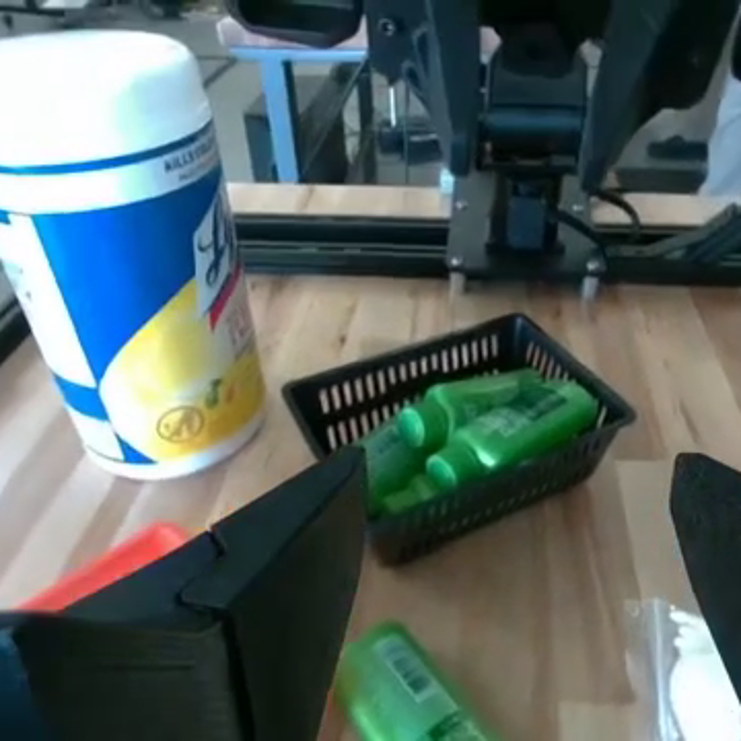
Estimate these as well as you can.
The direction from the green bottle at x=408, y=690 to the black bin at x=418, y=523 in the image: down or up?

up

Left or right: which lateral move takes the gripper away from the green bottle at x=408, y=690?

right

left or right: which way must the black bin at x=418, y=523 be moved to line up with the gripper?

right

